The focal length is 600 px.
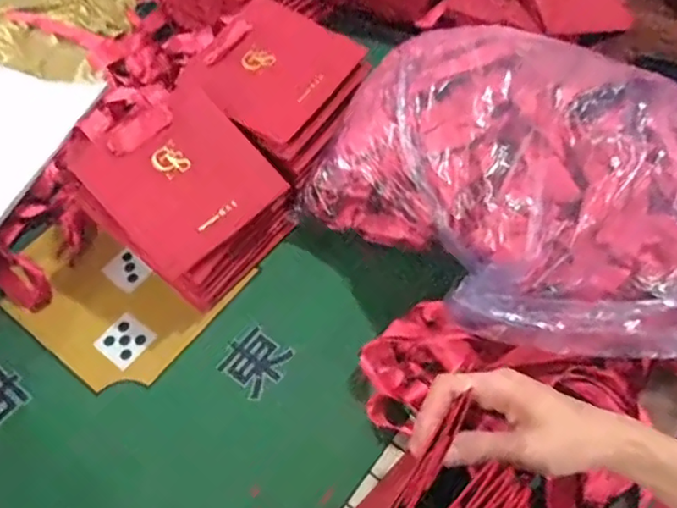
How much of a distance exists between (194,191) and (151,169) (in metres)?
0.04

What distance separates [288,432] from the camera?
0.60m

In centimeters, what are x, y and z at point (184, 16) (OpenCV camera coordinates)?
(-19.1, -29.4, 74.7)

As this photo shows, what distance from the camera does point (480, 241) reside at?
465 mm

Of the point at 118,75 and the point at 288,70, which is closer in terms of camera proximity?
the point at 288,70

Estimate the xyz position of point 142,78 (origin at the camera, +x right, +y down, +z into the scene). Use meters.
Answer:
(-0.227, -0.203, 0.699)

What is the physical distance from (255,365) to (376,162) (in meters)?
0.21

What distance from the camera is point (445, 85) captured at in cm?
50.3

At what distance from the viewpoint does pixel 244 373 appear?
21.55 inches

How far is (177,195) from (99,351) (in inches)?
6.58

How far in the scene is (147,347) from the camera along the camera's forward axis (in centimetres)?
56.9

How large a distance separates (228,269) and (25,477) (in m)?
0.25

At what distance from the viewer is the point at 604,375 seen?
487 millimetres

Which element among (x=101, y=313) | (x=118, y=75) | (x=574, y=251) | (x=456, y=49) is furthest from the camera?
(x=118, y=75)

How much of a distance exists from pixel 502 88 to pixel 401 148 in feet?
0.31

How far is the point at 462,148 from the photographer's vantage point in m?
0.47

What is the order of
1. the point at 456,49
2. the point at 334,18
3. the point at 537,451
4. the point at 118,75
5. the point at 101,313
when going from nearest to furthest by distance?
the point at 537,451 < the point at 456,49 < the point at 101,313 < the point at 118,75 < the point at 334,18

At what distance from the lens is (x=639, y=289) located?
426mm

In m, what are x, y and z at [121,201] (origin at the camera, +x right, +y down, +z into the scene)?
(-0.191, -0.046, 0.531)

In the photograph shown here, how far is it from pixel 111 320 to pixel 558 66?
47.6 cm

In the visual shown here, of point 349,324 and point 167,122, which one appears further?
point 349,324

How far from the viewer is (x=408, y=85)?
521mm

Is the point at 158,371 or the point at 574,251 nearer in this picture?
the point at 574,251
